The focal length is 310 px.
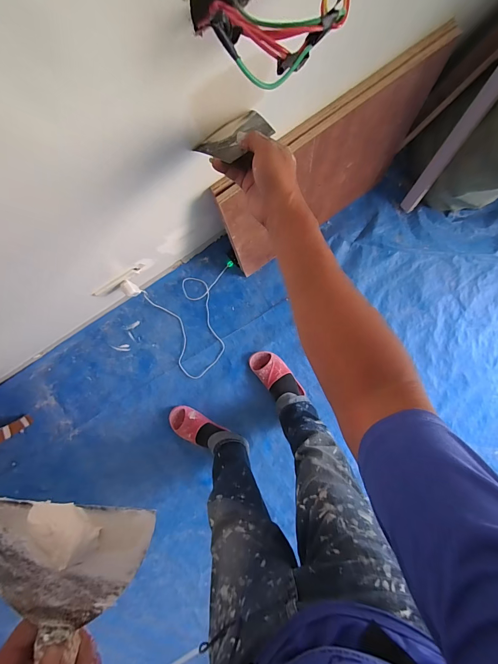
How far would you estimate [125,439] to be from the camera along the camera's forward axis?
117.1 centimetres

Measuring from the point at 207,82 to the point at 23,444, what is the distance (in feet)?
4.301

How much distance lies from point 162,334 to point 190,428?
366 mm

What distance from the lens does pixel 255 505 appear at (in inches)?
34.13

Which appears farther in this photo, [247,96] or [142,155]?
[247,96]

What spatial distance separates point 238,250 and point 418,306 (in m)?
0.753

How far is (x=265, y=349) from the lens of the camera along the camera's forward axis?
1.175m

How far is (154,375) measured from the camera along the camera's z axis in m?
1.167

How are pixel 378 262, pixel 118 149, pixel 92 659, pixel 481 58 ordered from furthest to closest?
pixel 378 262 > pixel 481 58 > pixel 118 149 > pixel 92 659

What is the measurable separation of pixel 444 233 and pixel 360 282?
0.363 m

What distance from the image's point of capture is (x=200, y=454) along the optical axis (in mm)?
1196

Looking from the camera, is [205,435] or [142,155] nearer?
[142,155]

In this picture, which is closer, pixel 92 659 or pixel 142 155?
pixel 92 659

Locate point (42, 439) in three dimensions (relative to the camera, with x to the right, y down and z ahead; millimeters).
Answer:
(-769, 400, 1148)

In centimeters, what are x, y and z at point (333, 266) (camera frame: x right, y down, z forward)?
(9.5, -7.3, 34.7)

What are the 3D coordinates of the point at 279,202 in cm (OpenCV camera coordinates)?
(3.8, -16.2, 38.7)

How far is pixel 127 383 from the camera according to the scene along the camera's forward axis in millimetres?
1153

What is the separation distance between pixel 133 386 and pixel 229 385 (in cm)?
35.6

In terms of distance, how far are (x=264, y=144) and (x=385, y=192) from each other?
958 millimetres

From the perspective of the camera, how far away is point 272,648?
439 mm

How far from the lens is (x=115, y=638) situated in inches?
48.04

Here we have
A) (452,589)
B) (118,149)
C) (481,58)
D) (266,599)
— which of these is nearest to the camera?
(452,589)

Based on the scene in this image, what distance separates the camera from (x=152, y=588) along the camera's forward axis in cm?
125.2
